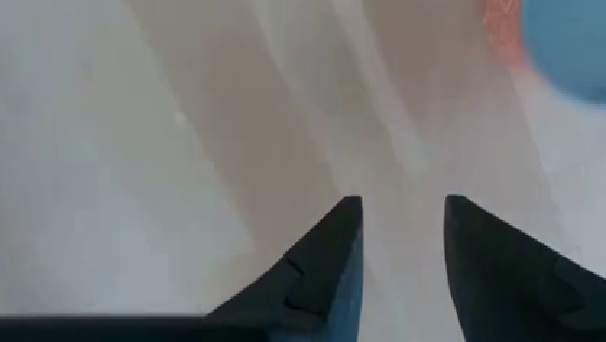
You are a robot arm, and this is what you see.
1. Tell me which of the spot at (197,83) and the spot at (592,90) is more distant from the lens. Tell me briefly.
The spot at (197,83) lies farther out.
